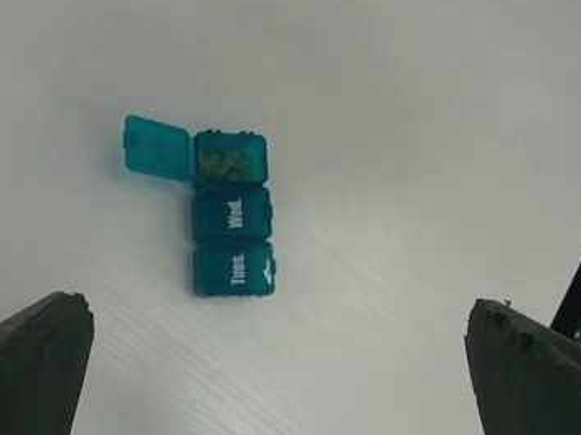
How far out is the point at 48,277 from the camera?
1.041ft

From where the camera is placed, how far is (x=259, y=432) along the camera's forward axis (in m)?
0.335

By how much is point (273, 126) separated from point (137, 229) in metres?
0.099

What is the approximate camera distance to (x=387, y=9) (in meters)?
0.420

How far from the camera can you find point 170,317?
13.09 inches

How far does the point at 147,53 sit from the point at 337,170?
12.6 centimetres

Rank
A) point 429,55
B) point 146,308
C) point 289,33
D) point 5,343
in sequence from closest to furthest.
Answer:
point 5,343, point 146,308, point 289,33, point 429,55

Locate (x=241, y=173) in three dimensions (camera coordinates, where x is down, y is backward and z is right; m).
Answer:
(-0.023, -0.339, -0.025)

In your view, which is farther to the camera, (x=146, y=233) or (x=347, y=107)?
(x=347, y=107)

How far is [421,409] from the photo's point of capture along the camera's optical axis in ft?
1.208

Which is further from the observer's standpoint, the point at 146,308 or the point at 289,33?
the point at 289,33

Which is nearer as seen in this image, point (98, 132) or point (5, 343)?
point (5, 343)

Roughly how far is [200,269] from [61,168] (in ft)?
0.289

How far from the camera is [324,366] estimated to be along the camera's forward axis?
0.354 meters

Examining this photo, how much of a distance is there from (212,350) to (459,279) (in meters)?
0.159

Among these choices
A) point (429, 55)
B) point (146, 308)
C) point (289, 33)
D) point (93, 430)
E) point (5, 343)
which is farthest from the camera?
point (429, 55)

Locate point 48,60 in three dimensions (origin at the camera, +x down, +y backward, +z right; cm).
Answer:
(-8.3, -34.1, -12.7)

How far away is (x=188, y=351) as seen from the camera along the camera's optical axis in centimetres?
33.2

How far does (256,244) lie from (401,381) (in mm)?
119

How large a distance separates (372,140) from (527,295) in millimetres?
140

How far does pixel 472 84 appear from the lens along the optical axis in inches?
16.91

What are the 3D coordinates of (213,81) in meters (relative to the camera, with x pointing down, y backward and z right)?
(-0.077, -0.369, -0.043)

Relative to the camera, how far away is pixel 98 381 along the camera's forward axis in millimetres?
314
